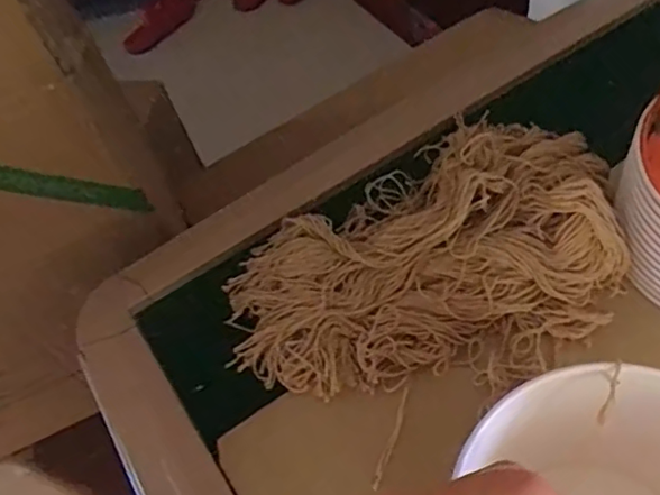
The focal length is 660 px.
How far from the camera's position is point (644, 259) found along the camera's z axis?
0.461 m

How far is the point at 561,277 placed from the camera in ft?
1.482

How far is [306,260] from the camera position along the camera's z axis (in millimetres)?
502

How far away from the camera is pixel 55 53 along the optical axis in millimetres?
520

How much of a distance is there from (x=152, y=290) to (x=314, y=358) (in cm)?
16.2

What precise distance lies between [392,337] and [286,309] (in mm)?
87

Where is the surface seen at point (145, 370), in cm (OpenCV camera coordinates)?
(-14.9, 10.3, 56.6)

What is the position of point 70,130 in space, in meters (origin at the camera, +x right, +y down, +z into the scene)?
(-0.218, -0.099, 0.606)

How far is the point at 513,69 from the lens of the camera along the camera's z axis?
636 millimetres

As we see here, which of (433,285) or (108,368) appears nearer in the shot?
(433,285)

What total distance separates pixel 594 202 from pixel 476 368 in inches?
5.86

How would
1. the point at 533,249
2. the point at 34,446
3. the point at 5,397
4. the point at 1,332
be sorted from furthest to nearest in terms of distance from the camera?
the point at 34,446, the point at 5,397, the point at 1,332, the point at 533,249

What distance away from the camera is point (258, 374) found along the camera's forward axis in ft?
1.677

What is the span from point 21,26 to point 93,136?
0.174 meters

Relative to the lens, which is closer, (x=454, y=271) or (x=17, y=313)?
(x=454, y=271)

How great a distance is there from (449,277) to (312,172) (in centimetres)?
19.4

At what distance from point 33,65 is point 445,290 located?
334mm

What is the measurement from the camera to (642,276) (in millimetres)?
470

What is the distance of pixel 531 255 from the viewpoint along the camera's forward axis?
1.493 ft

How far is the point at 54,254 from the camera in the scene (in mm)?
652

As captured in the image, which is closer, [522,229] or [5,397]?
[522,229]

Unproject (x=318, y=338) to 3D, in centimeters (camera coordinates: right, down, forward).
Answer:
(-0.7, 6.8, 48.9)

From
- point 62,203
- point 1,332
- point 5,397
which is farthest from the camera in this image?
point 5,397
